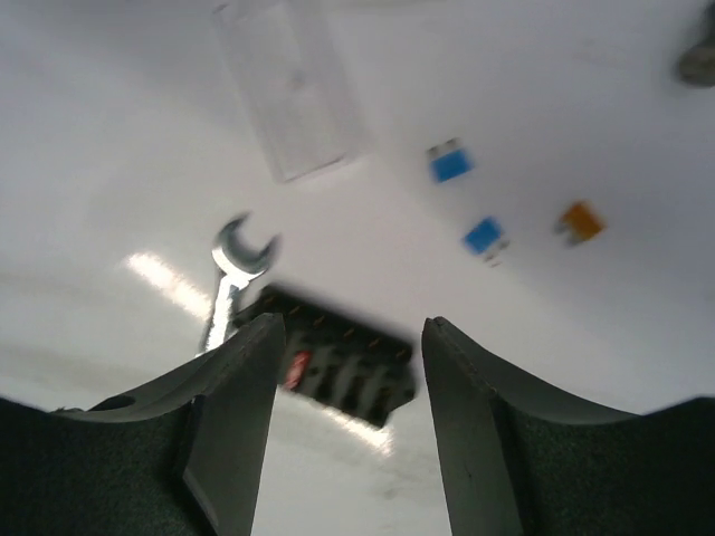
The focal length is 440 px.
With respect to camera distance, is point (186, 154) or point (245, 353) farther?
point (186, 154)

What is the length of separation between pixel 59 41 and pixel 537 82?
10.68 inches

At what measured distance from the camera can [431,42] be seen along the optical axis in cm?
22.5

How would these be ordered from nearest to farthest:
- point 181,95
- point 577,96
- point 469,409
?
point 469,409
point 577,96
point 181,95

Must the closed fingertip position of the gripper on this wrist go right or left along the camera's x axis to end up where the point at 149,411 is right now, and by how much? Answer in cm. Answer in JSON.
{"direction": "left", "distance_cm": 2.7}

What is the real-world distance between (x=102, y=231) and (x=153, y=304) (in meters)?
0.055

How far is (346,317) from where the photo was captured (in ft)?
0.826

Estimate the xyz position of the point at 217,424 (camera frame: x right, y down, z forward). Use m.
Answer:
(-0.026, 0.028, 0.079)

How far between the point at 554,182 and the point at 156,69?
229 millimetres

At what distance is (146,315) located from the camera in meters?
0.275

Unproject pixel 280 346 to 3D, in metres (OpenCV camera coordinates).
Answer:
(-0.026, 0.024, 0.141)

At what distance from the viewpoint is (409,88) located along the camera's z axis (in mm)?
230

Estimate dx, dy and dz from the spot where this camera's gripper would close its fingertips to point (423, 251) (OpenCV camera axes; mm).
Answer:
(41, -29, 95)

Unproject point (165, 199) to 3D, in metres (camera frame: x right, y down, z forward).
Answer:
(-0.116, -0.043, 0.261)

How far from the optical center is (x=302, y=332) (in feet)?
0.772

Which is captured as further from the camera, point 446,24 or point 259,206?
point 259,206

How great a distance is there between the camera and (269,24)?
0.235 meters

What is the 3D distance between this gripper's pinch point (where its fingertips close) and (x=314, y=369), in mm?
92

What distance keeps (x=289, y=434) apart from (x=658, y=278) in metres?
0.229

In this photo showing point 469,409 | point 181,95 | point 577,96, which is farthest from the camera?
point 181,95

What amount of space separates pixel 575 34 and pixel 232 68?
0.179m

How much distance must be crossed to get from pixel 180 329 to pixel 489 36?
0.795 feet

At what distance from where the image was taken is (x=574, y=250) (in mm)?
232

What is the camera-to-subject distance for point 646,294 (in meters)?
0.230

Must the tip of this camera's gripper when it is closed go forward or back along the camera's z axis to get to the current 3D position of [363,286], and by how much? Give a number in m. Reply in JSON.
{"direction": "forward", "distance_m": 0.103}

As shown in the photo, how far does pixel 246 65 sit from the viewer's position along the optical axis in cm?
24.0
